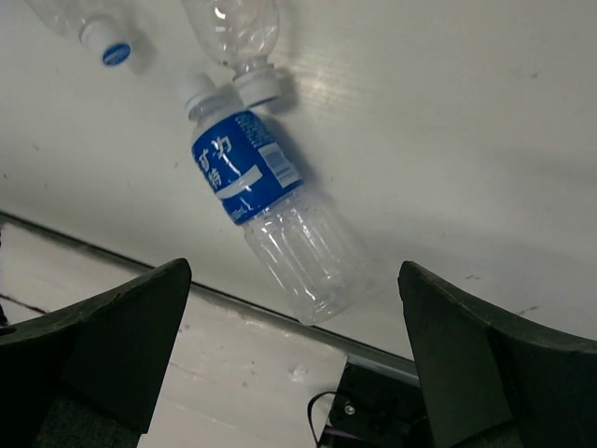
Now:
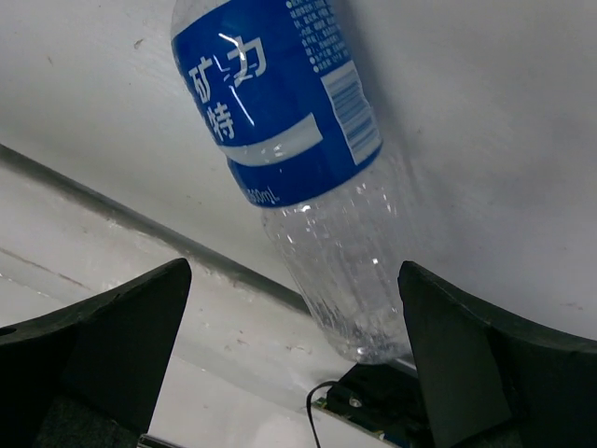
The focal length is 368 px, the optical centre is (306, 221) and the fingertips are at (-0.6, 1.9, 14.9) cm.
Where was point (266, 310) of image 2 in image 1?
[270, 337]
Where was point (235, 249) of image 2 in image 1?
[241, 288]
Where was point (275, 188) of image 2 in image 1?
[244, 203]
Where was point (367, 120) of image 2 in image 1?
[287, 168]
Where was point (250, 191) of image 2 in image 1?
[233, 213]
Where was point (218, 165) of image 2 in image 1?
[223, 227]
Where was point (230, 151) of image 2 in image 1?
[221, 193]
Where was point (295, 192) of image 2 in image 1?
[255, 204]
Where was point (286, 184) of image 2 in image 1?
[249, 200]
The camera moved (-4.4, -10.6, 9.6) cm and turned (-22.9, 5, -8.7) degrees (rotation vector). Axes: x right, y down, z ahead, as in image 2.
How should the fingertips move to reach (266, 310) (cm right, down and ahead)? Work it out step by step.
In image 1: (270, 337)
Lens distortion: small
Without the rotation = (270, 337) rotated by (22.9, -5, 8.7) degrees = (233, 178)
Shift in y = 178 - 310 = -132 px
Pixels from centre = 178 - 221 = -43 px
Depth = (focal length * move down - pixels from centre * move ahead) / shift = (368 * (-10.6) - (-43) * 9.6) / (-132) = (-3900.8 - (-412.8)) / (-132) = -3488 / (-132) = 26.4 cm
Right of the camera = (x - centre x) * depth / focal length = (266 - 306) * 26.4 / 368 = -2.9 cm
Down from the camera = (y - centre y) * depth / focal length = (310 - 221) * 26.4 / 368 = 6.4 cm
From the fingertips = (right, down, depth) - fingertips = (-2.9, 6.4, 26.4) - (-0.6, 1.9, 14.9) = (-2.3, 4.5, 11.5) cm
Would the fingertips close on that exact spot? no
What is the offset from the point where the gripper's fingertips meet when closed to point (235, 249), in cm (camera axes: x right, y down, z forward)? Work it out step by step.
In image 1: (241, 288)
Lens distortion: small
Without the rotation = (241, 288) rotated by (22.9, -5, 8.7) degrees = (208, 125)
Shift in y = 125 - 249 = -124 px
Pixels from centre = 125 - 221 = -96 px
Depth = (focal length * move down - pixels from centre * move ahead) / shift = (368 * (-10.6) - (-96) * 9.6) / (-124) = (-3900.8 - (-921.6)) / (-124) = -2979.2 / (-124) = 24.0 cm
Right of the camera = (x - centre x) * depth / focal length = (235 - 306) * 24.0 / 368 = -4.6 cm
Down from the camera = (y - centre y) * depth / focal length = (249 - 221) * 24.0 / 368 = 1.8 cm
From the fingertips = (right, down, depth) - fingertips = (-4.6, 1.8, 24.0) - (-0.6, 1.9, 14.9) = (-4.0, -0.1, 9.1) cm
Would the fingertips close on that exact spot? no
